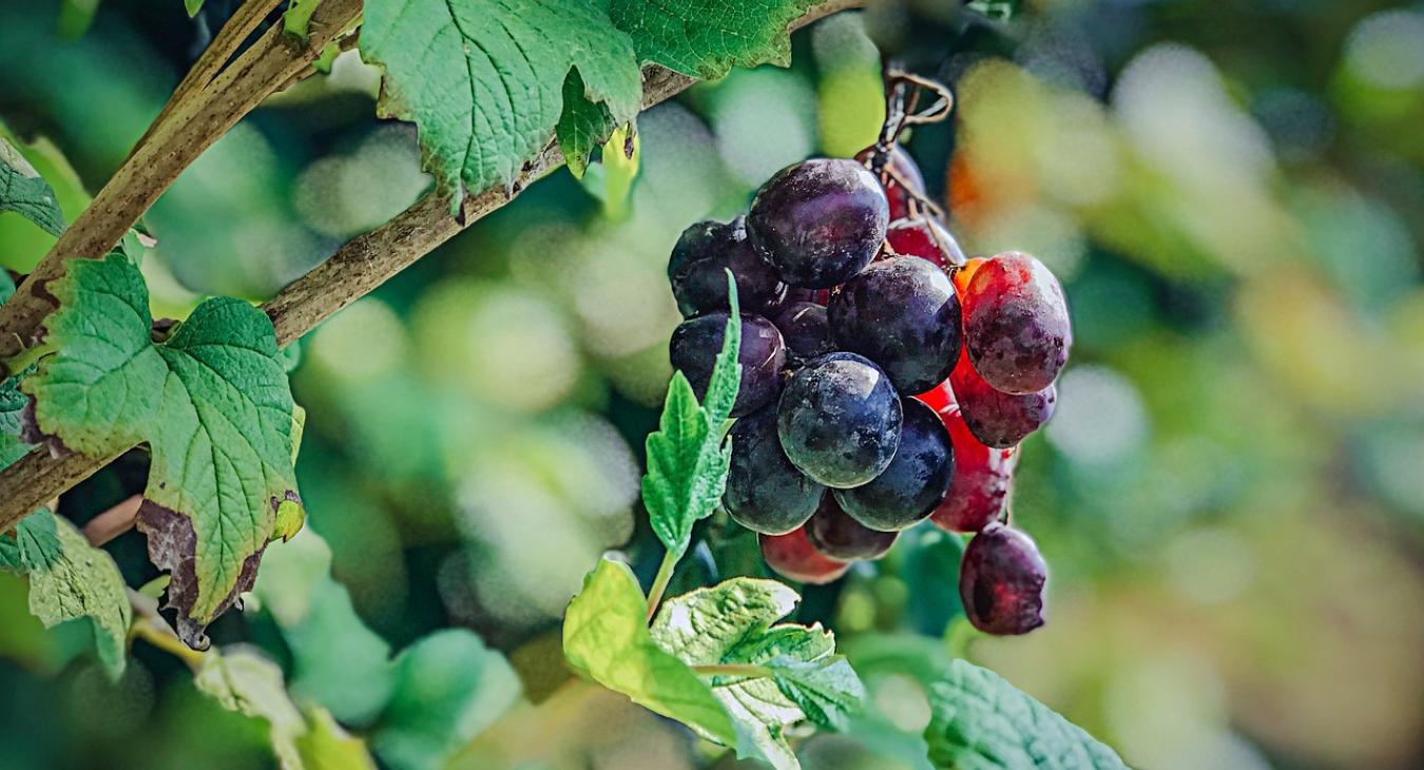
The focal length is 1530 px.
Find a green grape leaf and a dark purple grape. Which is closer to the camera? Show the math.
Green grape leaf: pixel (178, 422), depth: about 19.8 cm
Dark purple grape: pixel (819, 220), depth: about 22.9 cm
Compare the depths: 19.8 < 22.9
Closer to the camera: green grape leaf
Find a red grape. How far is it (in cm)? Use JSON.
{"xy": [1017, 323], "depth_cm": 23.1}
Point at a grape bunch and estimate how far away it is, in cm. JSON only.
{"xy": [873, 376], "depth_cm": 22.7}
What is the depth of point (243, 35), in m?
0.216
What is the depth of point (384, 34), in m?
0.185
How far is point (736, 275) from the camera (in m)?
0.242
